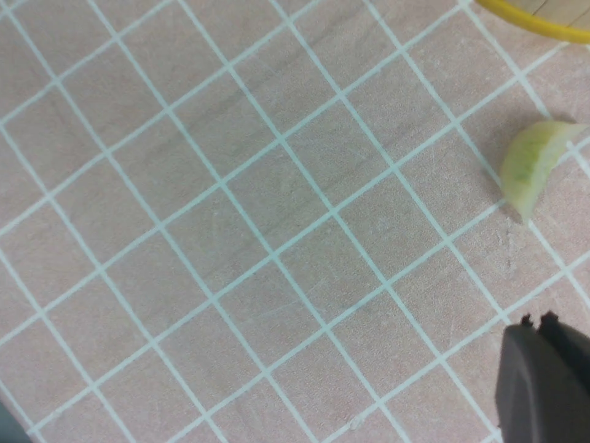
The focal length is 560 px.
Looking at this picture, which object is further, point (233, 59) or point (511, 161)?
point (233, 59)

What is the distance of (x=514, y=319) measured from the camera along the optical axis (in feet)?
0.950

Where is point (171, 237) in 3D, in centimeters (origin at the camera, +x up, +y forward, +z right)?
(-0.9, 30.4, -6.6)

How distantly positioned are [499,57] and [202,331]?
0.214m

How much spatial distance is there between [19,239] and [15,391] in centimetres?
8.2

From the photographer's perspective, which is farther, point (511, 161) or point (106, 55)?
point (106, 55)

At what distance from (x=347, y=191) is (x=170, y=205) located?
0.096 meters

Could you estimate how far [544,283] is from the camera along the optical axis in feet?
0.946

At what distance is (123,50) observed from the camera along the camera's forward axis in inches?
12.22

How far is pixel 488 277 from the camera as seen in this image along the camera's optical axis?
29.0 cm

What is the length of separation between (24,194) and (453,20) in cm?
24.9

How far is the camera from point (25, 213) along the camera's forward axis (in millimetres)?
310

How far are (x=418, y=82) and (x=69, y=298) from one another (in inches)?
8.69

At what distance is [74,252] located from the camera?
0.308 metres

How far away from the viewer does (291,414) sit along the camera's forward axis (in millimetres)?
296

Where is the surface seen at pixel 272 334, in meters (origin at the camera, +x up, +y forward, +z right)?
(-0.061, 0.299, -0.012)

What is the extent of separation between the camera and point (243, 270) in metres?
0.301

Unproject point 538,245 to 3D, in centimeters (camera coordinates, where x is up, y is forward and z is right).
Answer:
(-1.2, 28.9, 12.8)

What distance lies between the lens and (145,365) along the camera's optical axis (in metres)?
0.303

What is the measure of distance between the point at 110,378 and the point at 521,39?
11.16 inches
